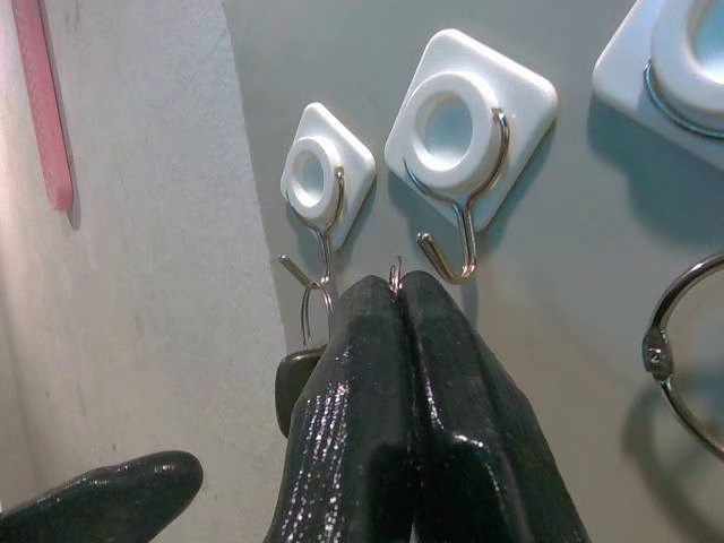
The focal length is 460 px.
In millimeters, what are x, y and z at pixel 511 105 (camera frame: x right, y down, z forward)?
(35, -38, 106)

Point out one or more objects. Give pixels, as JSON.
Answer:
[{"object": "small ring", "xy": [395, 274]}]

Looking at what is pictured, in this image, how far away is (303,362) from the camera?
16.2cm

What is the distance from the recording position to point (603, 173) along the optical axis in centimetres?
9.8

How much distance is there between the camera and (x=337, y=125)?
154 mm

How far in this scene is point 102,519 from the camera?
0.523 feet

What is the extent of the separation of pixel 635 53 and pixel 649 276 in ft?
0.141

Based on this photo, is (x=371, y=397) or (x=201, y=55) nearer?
(x=371, y=397)

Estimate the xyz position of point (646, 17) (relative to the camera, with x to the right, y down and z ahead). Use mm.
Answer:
(52, -46, 82)

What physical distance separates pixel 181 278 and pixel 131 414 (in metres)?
0.230

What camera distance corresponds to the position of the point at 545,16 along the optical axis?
102 millimetres

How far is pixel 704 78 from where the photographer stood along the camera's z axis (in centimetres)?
7.5

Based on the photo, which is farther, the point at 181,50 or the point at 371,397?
the point at 181,50

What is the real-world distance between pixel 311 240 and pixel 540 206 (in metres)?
0.094

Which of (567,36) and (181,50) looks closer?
(567,36)

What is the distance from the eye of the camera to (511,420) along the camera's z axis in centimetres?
6.0

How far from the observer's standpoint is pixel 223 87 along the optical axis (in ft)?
0.712

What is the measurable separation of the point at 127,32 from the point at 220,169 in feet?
0.493
